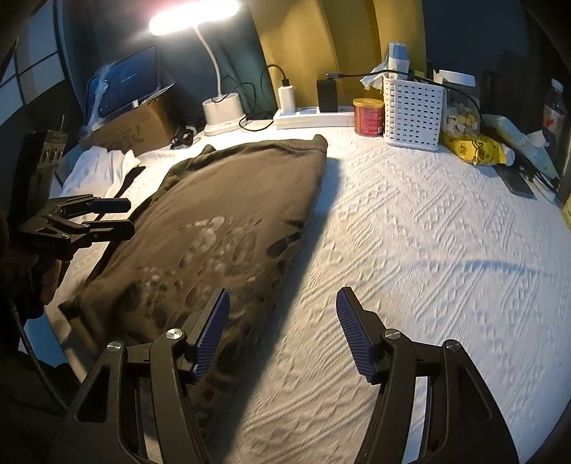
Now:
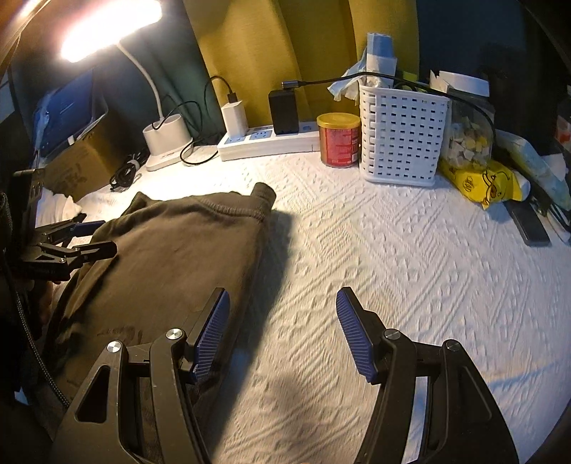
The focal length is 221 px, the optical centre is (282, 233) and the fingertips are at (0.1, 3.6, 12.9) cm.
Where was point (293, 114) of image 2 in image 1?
[334, 97]
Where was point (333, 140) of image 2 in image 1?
[365, 116]
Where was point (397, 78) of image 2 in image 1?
[409, 74]
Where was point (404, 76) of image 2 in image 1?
[415, 73]
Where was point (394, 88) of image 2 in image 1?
[406, 80]
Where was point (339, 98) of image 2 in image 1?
[368, 88]
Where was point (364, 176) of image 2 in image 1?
[386, 142]
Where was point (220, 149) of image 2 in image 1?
[275, 120]
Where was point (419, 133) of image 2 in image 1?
[424, 111]
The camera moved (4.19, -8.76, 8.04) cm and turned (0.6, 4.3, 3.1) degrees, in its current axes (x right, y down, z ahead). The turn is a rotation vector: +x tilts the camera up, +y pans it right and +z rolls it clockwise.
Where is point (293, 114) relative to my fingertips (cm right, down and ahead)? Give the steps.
Match in image 1: (334, 97)
Lens distortion: too large to triangulate
Depth ≈ 28.1 cm
Right of the camera ≈ 1.5 cm
Down from the camera ≈ -17.0 cm
Offset = (right, down, depth) - fingertips = (1.5, -17.0, 28.1) - (0.1, 3.6, 12.9) = (1.4, -20.6, 15.2) cm
Is that point where the fingertips would close? no
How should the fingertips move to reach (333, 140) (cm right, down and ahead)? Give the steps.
Match in image 1: (365, 116)
Lens distortion: too large to triangulate
Depth ≈ 24.6 cm
Right of the camera ≈ 6.2 cm
Down from the camera ≈ -11.2 cm
Offset = (right, down, depth) - fingertips = (6.2, -11.2, 24.6) - (0.1, 3.6, 12.9) = (6.1, -14.8, 11.7) cm
Is that point where the fingertips would close? no
